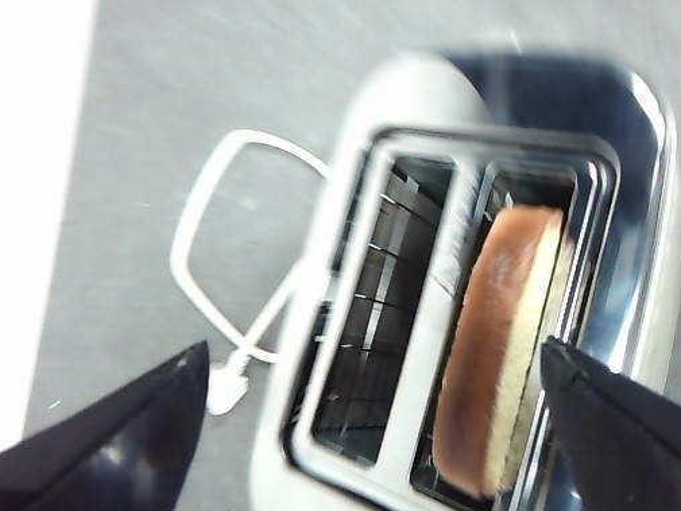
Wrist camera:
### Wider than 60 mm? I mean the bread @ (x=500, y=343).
no

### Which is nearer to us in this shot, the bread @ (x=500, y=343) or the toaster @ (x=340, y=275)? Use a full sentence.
Between the bread @ (x=500, y=343) and the toaster @ (x=340, y=275), the one that comes first in depth is the bread.

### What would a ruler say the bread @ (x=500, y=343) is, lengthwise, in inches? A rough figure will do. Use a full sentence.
The estimate for the length of the bread @ (x=500, y=343) is 4 in.

